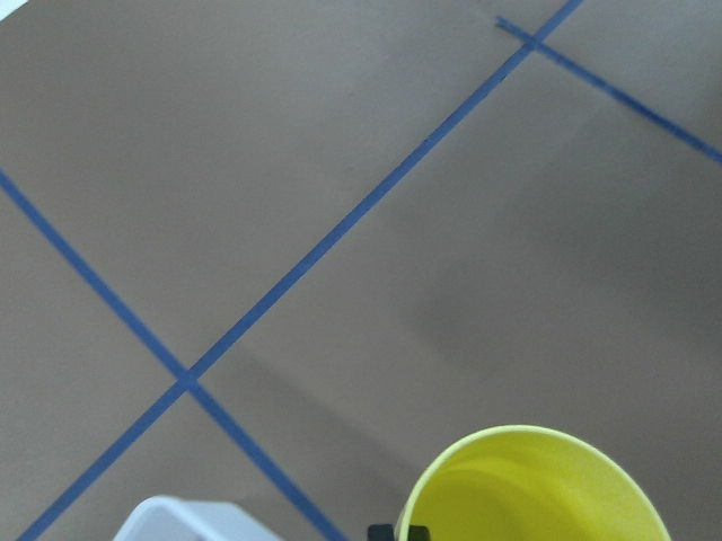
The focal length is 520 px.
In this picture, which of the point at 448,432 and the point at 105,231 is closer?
the point at 448,432

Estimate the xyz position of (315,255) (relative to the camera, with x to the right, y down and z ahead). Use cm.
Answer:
(-3.5, -1.4, 39.9)

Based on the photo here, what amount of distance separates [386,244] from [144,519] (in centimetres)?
23.6

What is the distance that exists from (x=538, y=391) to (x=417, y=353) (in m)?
0.09

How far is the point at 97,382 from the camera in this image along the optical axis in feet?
1.24

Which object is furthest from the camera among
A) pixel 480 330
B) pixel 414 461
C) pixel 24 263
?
pixel 24 263

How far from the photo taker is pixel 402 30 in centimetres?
46.0

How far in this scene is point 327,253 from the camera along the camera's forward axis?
1.307ft

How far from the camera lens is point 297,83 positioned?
17.72 inches

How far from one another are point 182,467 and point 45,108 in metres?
0.34

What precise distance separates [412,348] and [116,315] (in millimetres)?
222

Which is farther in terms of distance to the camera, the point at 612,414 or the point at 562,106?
the point at 562,106

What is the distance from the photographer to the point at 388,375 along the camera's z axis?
36.6cm

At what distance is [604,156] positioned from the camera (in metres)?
0.41

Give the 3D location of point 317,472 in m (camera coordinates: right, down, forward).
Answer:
(-0.029, 0.132, 0.349)

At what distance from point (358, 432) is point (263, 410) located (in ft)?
0.22

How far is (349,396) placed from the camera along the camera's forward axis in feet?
1.19

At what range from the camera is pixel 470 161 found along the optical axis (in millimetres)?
415

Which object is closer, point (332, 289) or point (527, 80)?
point (332, 289)

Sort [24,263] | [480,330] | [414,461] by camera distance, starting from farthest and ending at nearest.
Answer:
1. [24,263]
2. [480,330]
3. [414,461]

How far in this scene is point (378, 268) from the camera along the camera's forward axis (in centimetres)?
39.1

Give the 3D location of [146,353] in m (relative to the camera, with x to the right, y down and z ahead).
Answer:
(-0.157, 0.058, 0.383)

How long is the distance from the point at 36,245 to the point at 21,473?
0.568 feet
